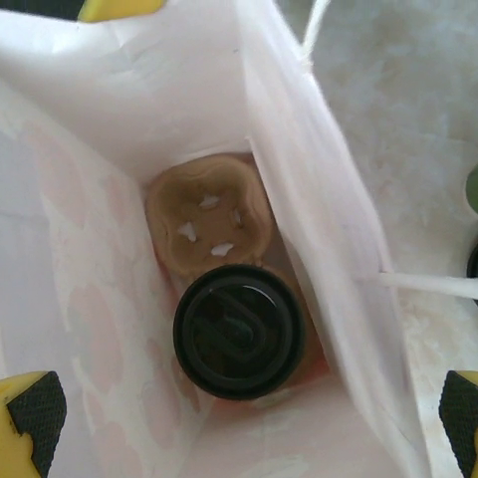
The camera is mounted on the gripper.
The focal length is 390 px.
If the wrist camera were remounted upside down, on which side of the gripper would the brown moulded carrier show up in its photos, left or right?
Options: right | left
right
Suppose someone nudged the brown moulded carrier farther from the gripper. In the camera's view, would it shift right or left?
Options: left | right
left
